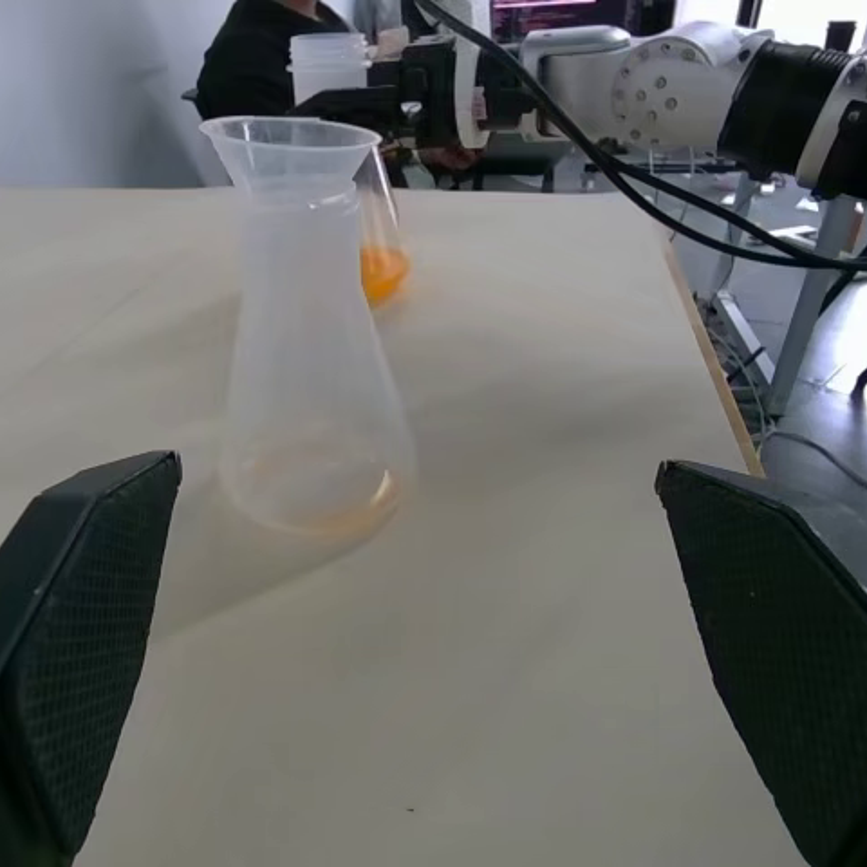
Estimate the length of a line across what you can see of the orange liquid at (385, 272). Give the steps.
True size ~ 3.3 cm
Edges: (385, 248), (385, 300)
Apparent size = 300 - 248 = 52 px
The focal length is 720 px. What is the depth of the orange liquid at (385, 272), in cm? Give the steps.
Distance = focal length * true size / apparent size = 720 * 3.3 / 52 = 45.7 cm
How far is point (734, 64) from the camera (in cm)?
31.9
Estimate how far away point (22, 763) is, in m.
0.060
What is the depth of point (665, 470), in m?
0.102
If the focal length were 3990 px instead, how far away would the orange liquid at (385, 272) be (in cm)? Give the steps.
Distance = focal length * true size / apparent size = 3990 * 3.3 / 52 = 253.2 cm
